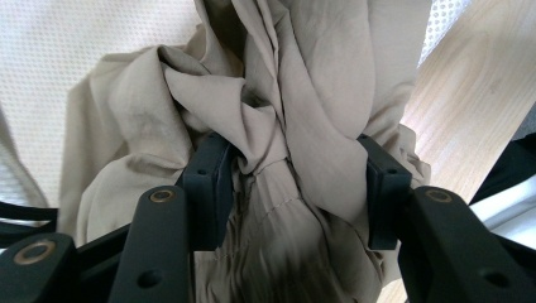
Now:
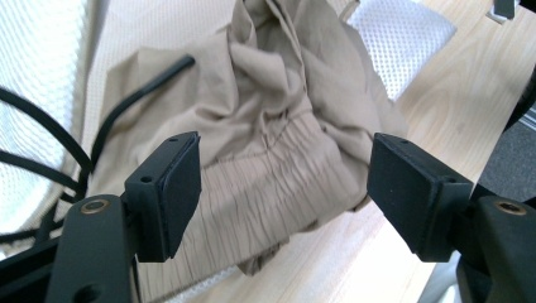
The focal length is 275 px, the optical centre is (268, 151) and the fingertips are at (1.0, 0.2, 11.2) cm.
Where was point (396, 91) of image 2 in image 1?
[429, 46]
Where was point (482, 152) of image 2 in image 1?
[515, 115]
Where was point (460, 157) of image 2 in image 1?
[489, 123]
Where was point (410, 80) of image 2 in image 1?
[449, 26]
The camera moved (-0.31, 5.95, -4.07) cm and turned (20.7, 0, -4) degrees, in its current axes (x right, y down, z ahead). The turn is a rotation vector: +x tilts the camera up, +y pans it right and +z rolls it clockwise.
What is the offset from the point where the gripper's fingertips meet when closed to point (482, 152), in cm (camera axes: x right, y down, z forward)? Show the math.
Same point in image 1: (515, 115)
Lens distortion: small
With the camera's turn undone = (515, 115) rotated by (-20.7, 0, 4) degrees = (521, 234)
Shift in y = 234 - 152 = 82 px
Pixels from centre = 234 - 151 = 83 px
Depth = (focal length · move down - pixels from centre · move ahead) / shift = (275 · 5.95 - 83 · (-4.07)) / 82 = (1636.25 - (-337.81)) / 82 = 1974.06 / 82 = 24.1 cm
Right of the camera ≈ 19.0 cm
Down from the camera ≈ 0.0 cm
From the fingertips = (right, down, depth) - fingertips = (19.0, 0.0, 24.1) - (1.0, 0.2, 11.2) = (18.0, -0.2, 12.9) cm
Between the fingers? no
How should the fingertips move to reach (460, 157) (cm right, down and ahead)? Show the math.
Same point in image 1: (489, 123)
Lens distortion: small
With the camera's turn undone = (489, 123) rotated by (-20.7, 0, 4) degrees = (496, 241)
Shift in y = 241 - 157 = 84 px
Pixels from centre = 241 - 151 = 90 px
Depth = (focal length · move down - pixels from centre · move ahead) / shift = (275 · 5.95 - 90 · (-4.07)) / 84 = (1636.25 - (-366.3)) / 84 = 2002.55 / 84 = 23.8 cm
Right of the camera ≈ 16.8 cm
Down from the camera ≈ 0.5 cm
From the fingertips = (right, down, depth) - fingertips = (16.8, 0.5, 23.8) - (1.0, 0.2, 11.2) = (15.8, 0.3, 12.6) cm
Between the fingers? no
